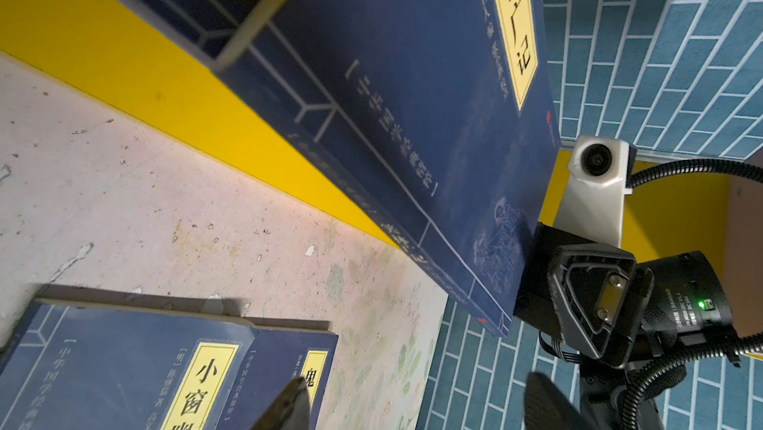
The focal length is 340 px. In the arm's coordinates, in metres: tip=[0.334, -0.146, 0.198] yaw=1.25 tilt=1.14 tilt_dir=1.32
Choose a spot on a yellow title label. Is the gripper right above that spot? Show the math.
Yellow title label: pixel (313, 368)
Going straight down, the gripper lands at: (56, 240)
Error right in the picture: about 0.129 m
Error up in the picture: about -0.205 m
Picture right, in the arm's axes = (cos(yaw), sin(yaw)) = (cos(1.25), sin(1.25)) = (0.315, 0.949)
Picture up, in the arm's axes = (-sin(yaw), cos(yaw)) = (-0.949, 0.315)
Move = error right * picture right + error up * picture up = 0.129 * (0.315, 0.949) + (-0.205) * (-0.949, 0.315) = (0.235, 0.058) m
Goal = tip + move = (0.334, -0.146) + (0.235, 0.058) = (0.569, -0.088) m
Distance to move = sqrt(0.235^2 + 0.058^2) = 0.242 m
Lined up (within 0.02 m)? 0.242 >= 0.02, so no
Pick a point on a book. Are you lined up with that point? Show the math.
Book: pixel (113, 387)
Going straight down, the gripper lands at: (56, 240)
Error right in the picture: about -0.007 m (measured parallel to the ground, though from here the point appears right of the landing spot)
Error up in the picture: about -0.078 m
Picture right, in the arm's axes = (cos(yaw), sin(yaw)) = (cos(1.25), sin(1.25)) = (0.315, 0.949)
Picture up, in the arm's axes = (-sin(yaw), cos(yaw)) = (-0.949, 0.315)
Move = error right * picture right + error up * picture up = -0.007 * (0.315, 0.949) + (-0.078) * (-0.949, 0.315) = (0.072, -0.031) m
Goal = tip + move = (0.334, -0.146) + (0.072, -0.031) = (0.406, -0.177) m
Distance to move = sqrt(0.072^2 + (-0.031)^2) = 0.078 m
Lined up (within 0.02 m)? 0.078 >= 0.02, so no
